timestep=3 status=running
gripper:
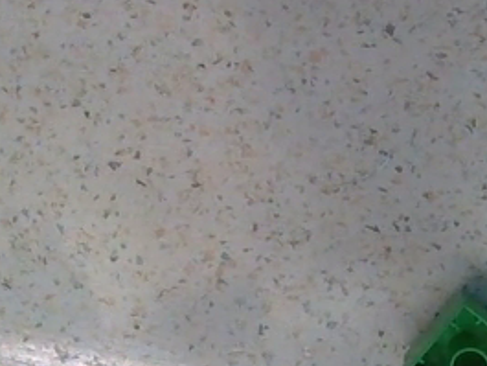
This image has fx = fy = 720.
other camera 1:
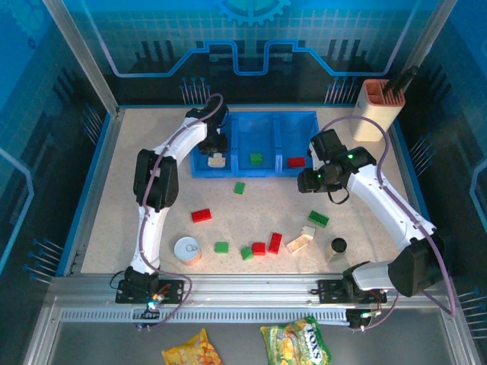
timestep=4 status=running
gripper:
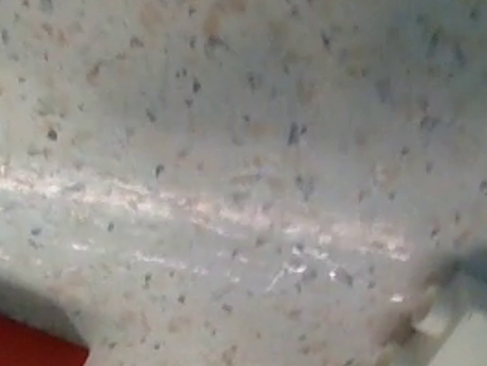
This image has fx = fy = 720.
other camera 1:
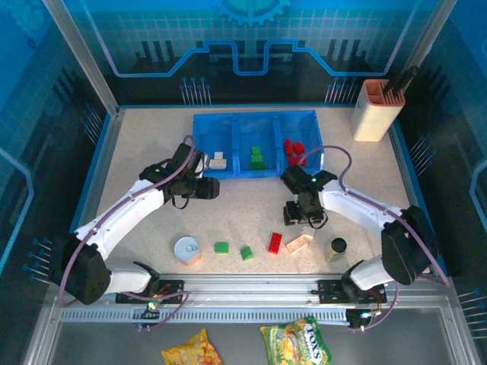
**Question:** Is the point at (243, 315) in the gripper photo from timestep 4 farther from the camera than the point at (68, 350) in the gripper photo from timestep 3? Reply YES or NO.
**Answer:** NO

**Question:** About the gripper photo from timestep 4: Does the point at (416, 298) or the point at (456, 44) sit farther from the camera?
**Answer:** point at (416, 298)

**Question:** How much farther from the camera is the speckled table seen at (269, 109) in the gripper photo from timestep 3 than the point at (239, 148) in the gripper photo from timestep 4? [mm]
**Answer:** 112

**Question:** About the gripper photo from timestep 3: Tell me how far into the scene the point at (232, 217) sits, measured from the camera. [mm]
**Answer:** 262

